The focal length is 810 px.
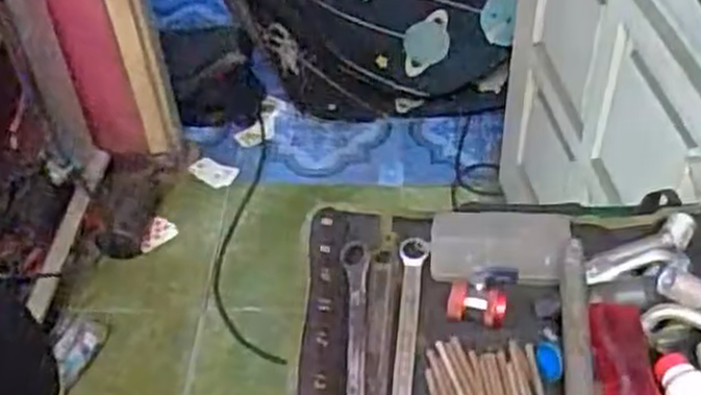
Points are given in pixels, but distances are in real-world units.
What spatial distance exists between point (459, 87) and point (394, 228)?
1172 millimetres

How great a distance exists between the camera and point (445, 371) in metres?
0.646

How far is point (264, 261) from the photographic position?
1.672m

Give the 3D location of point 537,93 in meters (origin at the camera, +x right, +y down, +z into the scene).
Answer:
(0.359, -0.199, 1.519)

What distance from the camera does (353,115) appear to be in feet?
6.367

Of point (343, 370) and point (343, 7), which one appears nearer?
point (343, 370)

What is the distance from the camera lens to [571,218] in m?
0.732

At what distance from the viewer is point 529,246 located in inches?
27.92

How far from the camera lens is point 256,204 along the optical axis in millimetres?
1762

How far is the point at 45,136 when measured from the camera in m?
1.491

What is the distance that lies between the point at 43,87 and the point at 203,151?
0.434m

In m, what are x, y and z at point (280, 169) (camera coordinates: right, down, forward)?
(-0.160, -0.065, 1.905)

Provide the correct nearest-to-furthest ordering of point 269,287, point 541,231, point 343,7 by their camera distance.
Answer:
point 541,231 → point 269,287 → point 343,7

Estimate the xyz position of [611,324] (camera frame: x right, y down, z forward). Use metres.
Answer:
(0.213, 0.104, 0.642)

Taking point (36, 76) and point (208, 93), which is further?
point (208, 93)

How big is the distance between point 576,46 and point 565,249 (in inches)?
31.47

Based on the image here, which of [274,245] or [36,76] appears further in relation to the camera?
[274,245]

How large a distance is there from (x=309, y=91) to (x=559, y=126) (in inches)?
26.15

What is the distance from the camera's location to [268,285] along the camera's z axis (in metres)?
1.639

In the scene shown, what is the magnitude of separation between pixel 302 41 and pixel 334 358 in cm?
131.2

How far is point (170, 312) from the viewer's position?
5.356ft

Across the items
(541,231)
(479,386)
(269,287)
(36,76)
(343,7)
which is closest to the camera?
(479,386)

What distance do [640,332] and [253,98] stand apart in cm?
142.7
